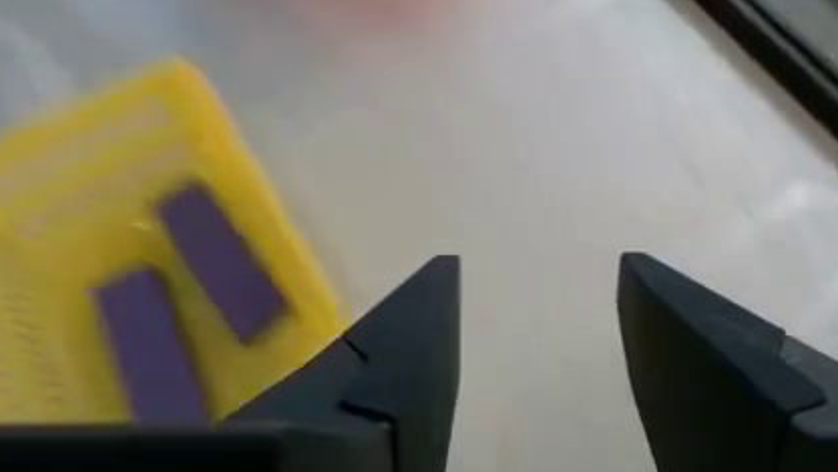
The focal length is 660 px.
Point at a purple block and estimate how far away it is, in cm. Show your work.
Pixel: (149, 352)
Endpoints: (119, 363), (184, 342)
Span in the image = √((184 − 119)² + (363 − 342)²) = 68 px
True span ≈ 2.5 cm
Depth = focal length × true span ÷ span in the image = 660 × 2.5 ÷ 68 = 24.3 cm
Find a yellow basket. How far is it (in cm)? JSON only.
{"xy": [25, 215], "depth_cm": 26.7}
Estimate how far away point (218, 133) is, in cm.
25.8
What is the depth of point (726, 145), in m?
0.346
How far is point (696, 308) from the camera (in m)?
0.085
